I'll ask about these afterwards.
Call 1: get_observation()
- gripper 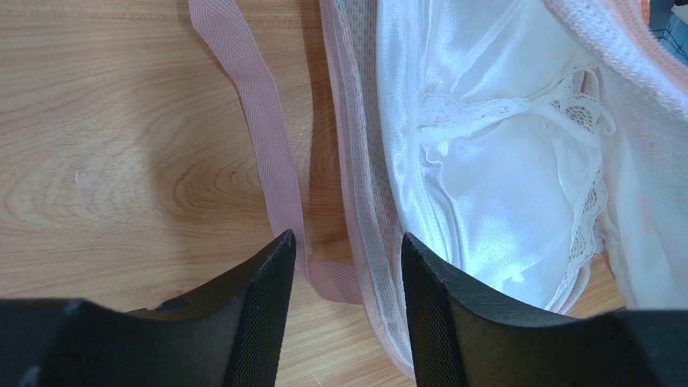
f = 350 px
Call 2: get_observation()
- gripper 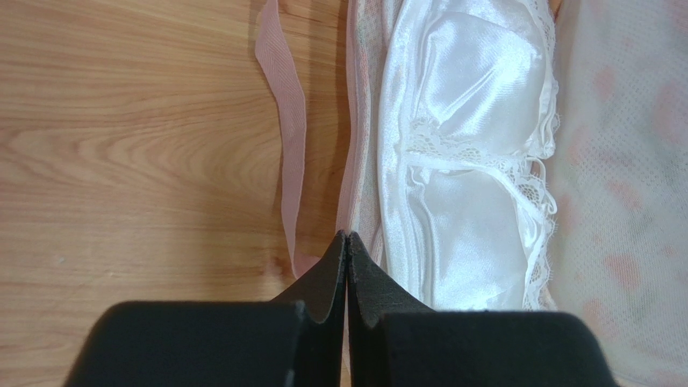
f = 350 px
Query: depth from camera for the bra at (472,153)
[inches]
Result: 8.3 in
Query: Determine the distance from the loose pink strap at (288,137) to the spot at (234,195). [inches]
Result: 1.7 in
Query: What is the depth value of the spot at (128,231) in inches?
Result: 6.3 in
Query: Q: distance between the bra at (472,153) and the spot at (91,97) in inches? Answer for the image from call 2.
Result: 7.9 in
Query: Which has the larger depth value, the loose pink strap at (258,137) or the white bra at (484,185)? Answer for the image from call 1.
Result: the white bra
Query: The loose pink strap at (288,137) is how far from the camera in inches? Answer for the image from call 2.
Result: 7.5 in
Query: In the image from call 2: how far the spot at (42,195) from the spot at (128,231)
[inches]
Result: 1.4 in
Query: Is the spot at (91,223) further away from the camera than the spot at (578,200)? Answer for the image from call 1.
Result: no
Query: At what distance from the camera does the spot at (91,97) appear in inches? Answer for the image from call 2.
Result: 6.1 in
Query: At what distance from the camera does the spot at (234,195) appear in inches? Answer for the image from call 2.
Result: 7.1 in
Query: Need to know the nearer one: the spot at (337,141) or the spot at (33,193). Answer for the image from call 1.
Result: the spot at (33,193)
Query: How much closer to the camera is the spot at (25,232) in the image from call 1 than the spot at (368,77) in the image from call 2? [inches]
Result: 2.3 in
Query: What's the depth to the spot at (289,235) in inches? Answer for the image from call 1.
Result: 5.6 in
